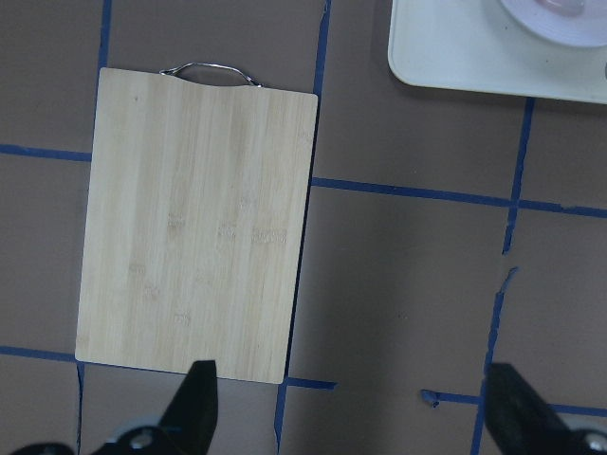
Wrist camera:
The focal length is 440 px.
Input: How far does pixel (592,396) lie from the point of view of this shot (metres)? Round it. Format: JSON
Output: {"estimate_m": 0.53}
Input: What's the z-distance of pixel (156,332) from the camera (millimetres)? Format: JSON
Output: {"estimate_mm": 515}
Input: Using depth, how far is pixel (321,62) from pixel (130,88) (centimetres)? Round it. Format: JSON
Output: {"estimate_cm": 22}
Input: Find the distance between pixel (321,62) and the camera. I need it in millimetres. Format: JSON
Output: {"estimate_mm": 495}
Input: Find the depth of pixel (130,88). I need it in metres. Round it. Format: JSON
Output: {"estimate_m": 0.49}
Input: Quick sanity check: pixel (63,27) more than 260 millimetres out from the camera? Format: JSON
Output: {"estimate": true}
